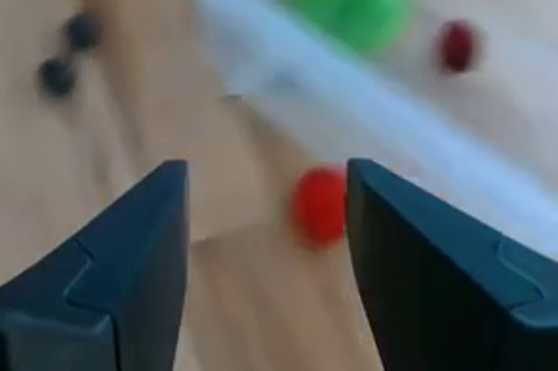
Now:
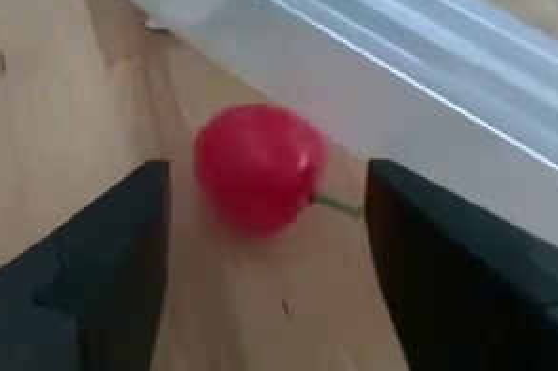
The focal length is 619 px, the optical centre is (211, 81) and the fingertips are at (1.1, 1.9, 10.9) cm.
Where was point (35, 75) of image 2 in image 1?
[184, 112]
